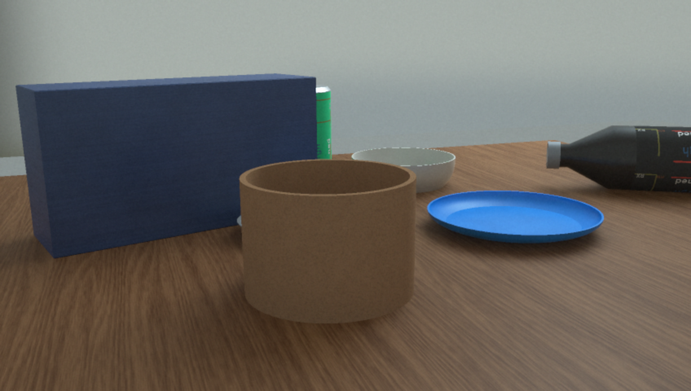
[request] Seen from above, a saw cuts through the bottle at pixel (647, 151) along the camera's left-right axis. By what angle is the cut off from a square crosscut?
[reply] 76 degrees
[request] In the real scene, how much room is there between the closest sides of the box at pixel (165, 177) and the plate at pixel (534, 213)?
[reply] 0.108 metres
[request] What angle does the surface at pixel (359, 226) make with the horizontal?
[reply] 90 degrees
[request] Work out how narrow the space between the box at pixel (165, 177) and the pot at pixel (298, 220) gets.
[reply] 0.117 metres
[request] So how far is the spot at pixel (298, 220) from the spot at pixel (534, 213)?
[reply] 0.311 metres
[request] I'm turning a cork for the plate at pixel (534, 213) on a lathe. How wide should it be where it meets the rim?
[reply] 0.146 metres
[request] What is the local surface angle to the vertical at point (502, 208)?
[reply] 88 degrees
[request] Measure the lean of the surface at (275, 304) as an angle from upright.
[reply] 0 degrees
